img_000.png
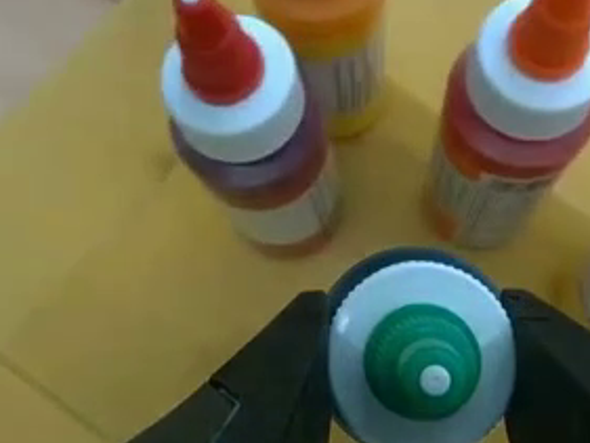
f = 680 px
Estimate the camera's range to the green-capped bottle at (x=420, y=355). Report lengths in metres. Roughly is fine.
Approximately 0.09 meters.
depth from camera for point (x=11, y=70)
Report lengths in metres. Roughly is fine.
Approximately 0.25 meters.
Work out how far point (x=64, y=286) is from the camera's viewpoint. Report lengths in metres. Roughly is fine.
Approximately 0.23 meters.
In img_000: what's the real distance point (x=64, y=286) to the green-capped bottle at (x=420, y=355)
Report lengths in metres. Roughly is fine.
Approximately 0.17 meters.
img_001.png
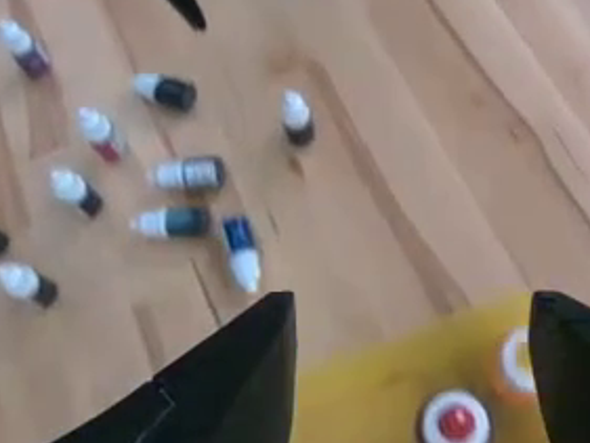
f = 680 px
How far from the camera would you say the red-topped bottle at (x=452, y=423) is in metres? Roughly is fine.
Approximately 0.28 meters.
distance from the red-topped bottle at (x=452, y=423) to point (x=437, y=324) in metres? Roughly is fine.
Approximately 0.12 meters.
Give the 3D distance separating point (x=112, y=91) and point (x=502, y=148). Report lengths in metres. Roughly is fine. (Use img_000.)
Approximately 0.15 meters.
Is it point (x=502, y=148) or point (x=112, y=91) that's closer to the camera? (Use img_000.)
Point (x=502, y=148).
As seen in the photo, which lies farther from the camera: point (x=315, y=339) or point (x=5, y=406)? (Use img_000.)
Point (x=5, y=406).
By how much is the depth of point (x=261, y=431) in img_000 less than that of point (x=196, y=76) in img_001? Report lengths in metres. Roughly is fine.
0.42 meters.
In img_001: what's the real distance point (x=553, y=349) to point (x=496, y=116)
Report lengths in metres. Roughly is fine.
Approximately 0.36 meters.
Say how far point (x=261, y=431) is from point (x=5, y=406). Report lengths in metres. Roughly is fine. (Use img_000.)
Approximately 0.18 meters.
